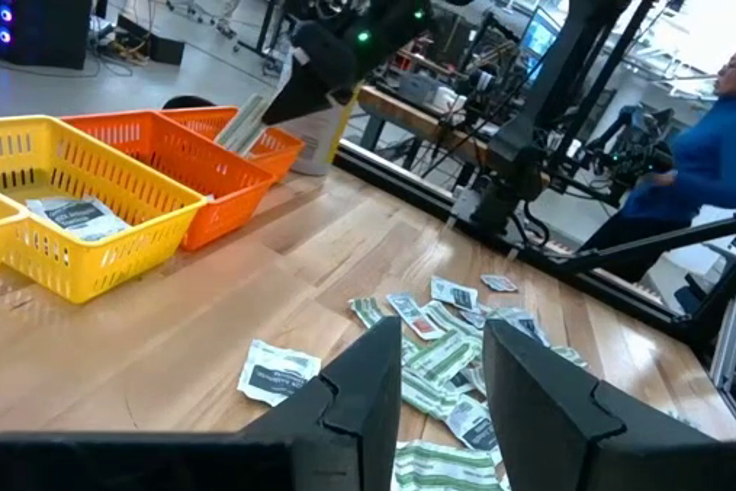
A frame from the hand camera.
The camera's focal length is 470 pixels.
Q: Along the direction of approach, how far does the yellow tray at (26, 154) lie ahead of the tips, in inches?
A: 10.7 inches.
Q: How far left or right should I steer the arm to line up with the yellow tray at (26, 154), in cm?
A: 30.2 centimetres left.
